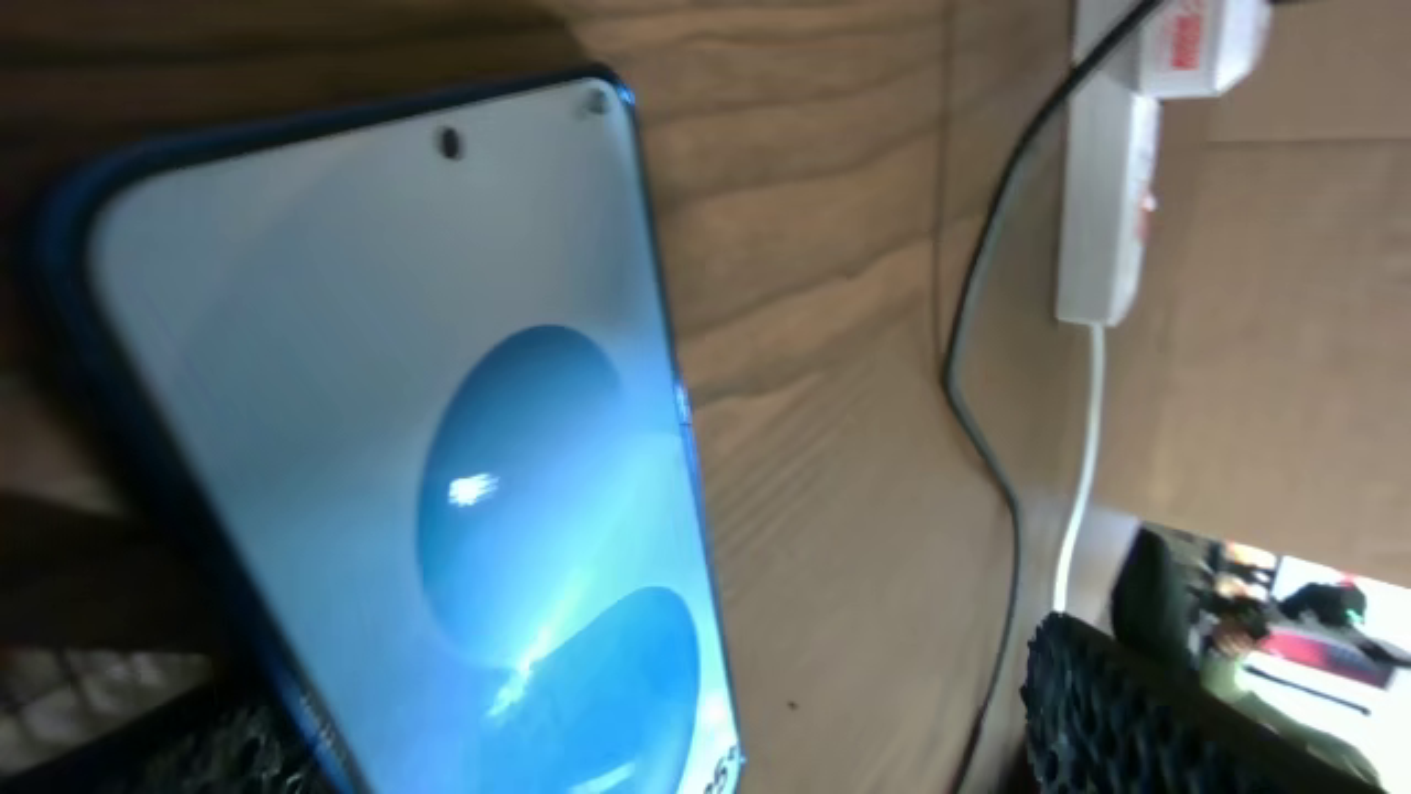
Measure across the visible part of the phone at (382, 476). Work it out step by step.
Physical span: about 7.3 cm
Endpoints: (156, 515), (688, 424)
Span in the image = sqrt((688 - 156)^2 + (515 - 424)^2) = 540 px
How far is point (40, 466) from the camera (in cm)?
6.7
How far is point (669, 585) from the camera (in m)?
0.127
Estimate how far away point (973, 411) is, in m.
0.273
